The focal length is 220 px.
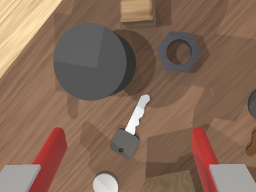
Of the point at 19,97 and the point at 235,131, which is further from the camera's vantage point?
the point at 19,97

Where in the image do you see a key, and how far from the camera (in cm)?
(128, 133), 16.6 cm

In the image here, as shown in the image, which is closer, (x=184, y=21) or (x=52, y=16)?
(x=184, y=21)

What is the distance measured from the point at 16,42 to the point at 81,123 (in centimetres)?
8.5

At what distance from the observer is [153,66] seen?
6.26 inches

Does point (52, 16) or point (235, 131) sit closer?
point (235, 131)

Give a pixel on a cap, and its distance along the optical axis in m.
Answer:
(93, 62), 0.135 m

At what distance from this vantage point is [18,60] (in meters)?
0.182

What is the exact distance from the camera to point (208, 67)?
15.1 centimetres

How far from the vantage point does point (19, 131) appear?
190mm

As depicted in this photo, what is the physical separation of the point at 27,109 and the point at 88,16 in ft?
0.299

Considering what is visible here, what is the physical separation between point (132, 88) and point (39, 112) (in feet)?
0.266

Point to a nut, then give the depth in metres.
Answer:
[179,38], 0.140 metres

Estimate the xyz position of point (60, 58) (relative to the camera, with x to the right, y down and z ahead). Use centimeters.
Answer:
(-4.2, -2.4, 14.0)

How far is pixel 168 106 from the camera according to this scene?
0.524ft

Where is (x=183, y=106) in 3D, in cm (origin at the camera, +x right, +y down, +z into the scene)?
(4.0, 0.8, 15.8)

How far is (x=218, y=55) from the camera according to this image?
14.9cm

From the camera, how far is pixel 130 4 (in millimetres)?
134

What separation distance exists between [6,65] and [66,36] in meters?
0.081

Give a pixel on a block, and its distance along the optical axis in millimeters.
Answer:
[137,9], 133 millimeters

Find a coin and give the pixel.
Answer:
(105, 185)

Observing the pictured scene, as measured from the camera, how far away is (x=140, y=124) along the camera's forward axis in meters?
0.166
